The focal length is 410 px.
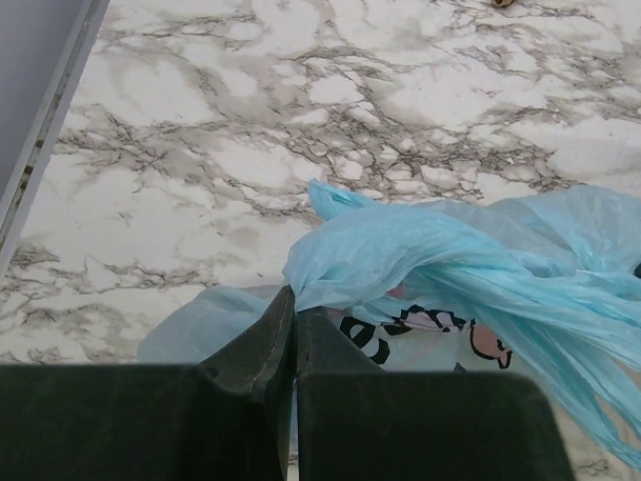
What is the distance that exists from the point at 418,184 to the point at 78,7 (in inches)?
17.57

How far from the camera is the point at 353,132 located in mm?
432

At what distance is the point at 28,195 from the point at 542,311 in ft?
1.416

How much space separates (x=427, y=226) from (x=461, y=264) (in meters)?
0.023

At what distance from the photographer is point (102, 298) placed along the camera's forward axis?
13.93 inches

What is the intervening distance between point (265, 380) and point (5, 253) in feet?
1.310

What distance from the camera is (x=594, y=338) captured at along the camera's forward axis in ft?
0.484

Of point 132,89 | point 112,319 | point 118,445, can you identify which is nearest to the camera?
point 118,445

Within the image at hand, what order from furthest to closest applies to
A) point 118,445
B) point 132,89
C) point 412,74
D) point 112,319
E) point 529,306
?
point 412,74 > point 132,89 > point 112,319 > point 529,306 > point 118,445

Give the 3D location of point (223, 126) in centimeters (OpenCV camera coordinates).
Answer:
(-9.9, -11.6, 42.1)

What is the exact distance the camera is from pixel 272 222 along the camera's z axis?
39.1 centimetres

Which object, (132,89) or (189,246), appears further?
(132,89)

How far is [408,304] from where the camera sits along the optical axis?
0.155 metres

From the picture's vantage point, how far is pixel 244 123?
0.424 m

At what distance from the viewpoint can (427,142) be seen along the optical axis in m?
0.436

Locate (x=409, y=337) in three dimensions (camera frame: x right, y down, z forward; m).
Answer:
(0.035, 0.038, 0.160)

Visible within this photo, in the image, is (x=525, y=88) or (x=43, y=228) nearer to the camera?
(x=43, y=228)

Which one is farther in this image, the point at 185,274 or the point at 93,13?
the point at 93,13

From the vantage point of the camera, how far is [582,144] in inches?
17.85

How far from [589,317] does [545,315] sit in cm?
1.6

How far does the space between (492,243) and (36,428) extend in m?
0.148

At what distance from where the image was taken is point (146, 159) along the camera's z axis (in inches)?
15.80

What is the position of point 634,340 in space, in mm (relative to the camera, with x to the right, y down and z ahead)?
(113, 36, 148)
